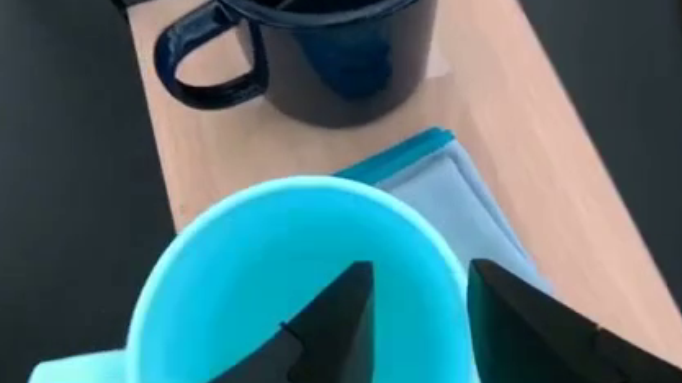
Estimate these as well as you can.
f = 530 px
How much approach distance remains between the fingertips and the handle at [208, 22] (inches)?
4.2
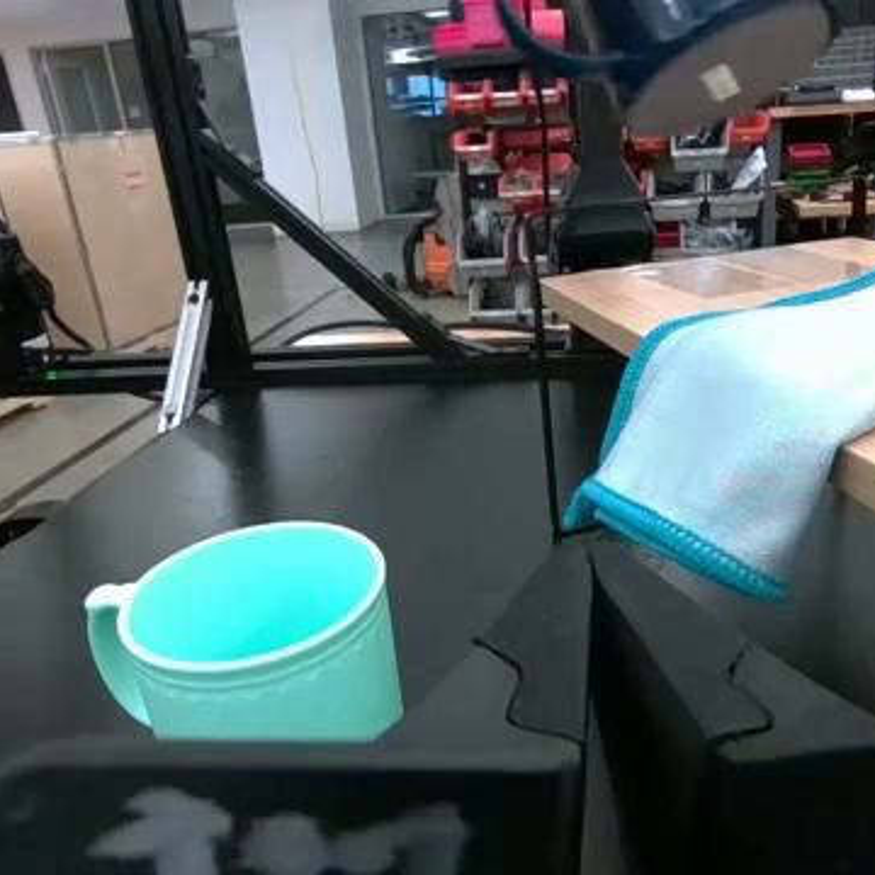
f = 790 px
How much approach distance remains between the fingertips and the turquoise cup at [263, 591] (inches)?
6.3
